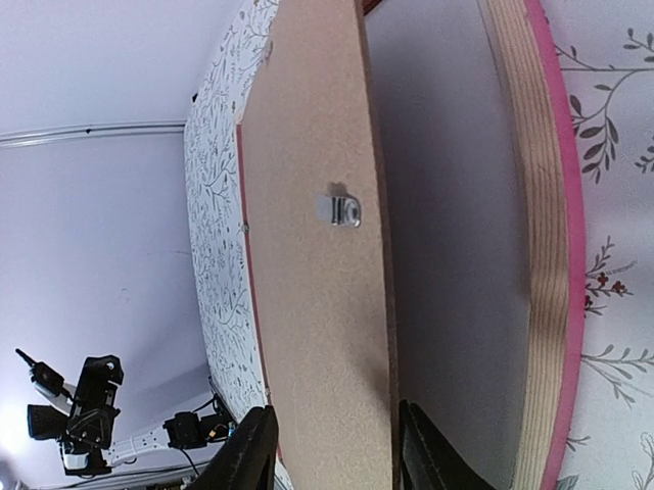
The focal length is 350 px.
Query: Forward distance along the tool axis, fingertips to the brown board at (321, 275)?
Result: 0.057 m
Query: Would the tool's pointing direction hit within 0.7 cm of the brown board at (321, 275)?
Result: No
